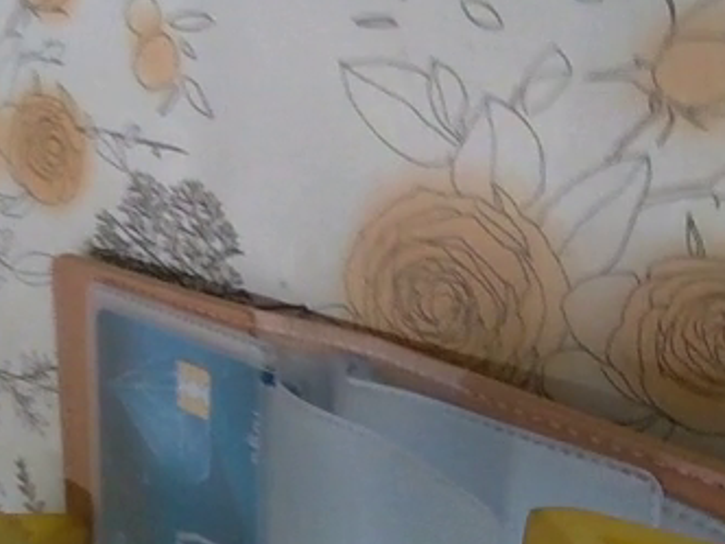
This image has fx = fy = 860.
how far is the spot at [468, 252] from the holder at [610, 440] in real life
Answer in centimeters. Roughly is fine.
About 4 centimeters
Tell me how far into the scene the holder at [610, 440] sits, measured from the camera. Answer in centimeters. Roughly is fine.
About 13 centimeters
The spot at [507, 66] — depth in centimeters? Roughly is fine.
About 13 centimeters
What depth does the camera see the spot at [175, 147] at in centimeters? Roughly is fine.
About 17 centimeters
